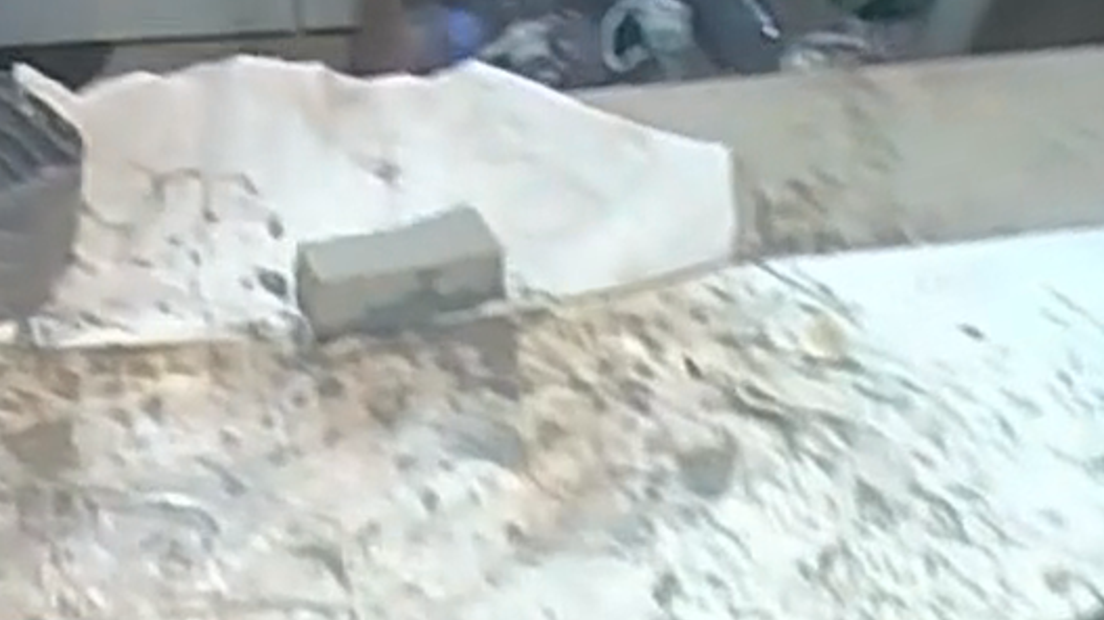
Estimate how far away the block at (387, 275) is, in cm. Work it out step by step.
Edge pixels: (296, 302), (503, 253)
Actual span: about 7.5 cm
Apparent span = sqrt((503 - 296)^2 + (302 - 253)^2) = 213 px
Focal length: about 1570 px
Depth = focal length * actual span / apparent span = 1570 * 7.5 / 213 = 55.3 cm
